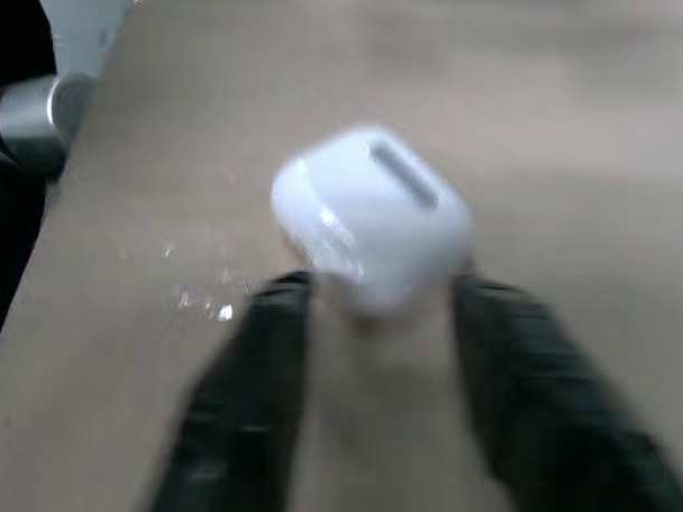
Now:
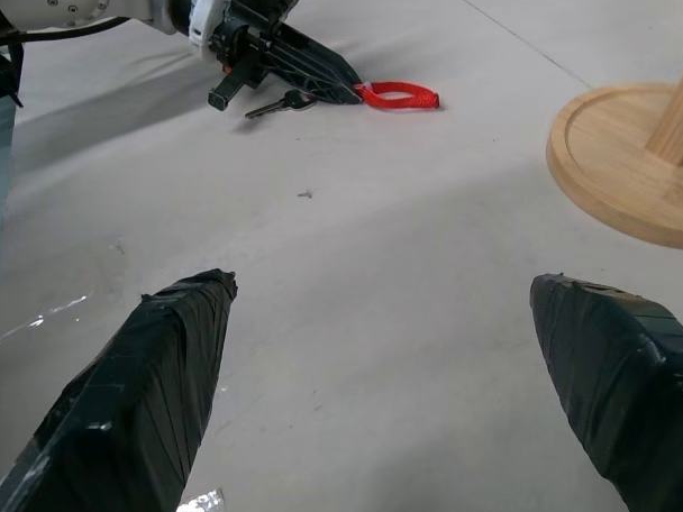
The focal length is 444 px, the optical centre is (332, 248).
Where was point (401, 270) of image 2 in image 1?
[605, 79]
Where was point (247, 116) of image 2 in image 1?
out of view
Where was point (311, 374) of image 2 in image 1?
[482, 129]
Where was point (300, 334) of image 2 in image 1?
[476, 91]
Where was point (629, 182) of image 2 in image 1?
out of view
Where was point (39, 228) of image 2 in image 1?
out of view
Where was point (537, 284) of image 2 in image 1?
on the gripper
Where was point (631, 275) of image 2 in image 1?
out of view
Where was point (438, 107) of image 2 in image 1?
out of view
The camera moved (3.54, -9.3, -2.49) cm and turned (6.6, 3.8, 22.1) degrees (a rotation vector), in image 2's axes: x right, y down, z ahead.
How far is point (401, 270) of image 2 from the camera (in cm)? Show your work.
Match in image 1: (605, 79)
Lens distortion: small
Corrected for the turn = (605, 79) rotated by (-6.6, -3.8, -22.1) degrees = (489, 62)
Disparity in y = 62 - 270 = -208 px
Pixels from centre = 62 - 248 = -186 px
Depth = (focal length * move down - pixels from centre * move ahead) / disparity = (444 * (-9.3) - (-186) * (-2.49)) / (-208) = (-4129.2 - 463.14) / (-208) = -4592.34 / (-208) = 22.1 cm
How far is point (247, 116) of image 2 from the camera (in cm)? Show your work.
Match in image 1: out of view, so can't triangulate
Depth by eye ~ 30.7 cm
